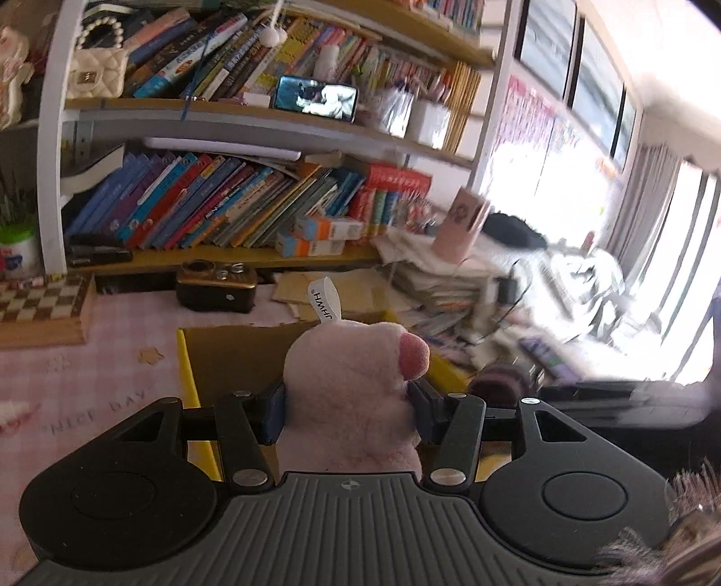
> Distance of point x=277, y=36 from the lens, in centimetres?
40.5
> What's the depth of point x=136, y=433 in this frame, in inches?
2.9
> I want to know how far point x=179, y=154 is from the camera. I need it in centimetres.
52.1
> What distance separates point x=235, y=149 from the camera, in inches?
21.7
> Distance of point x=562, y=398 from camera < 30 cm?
Yes.
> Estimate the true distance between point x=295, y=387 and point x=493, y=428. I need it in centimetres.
7.2
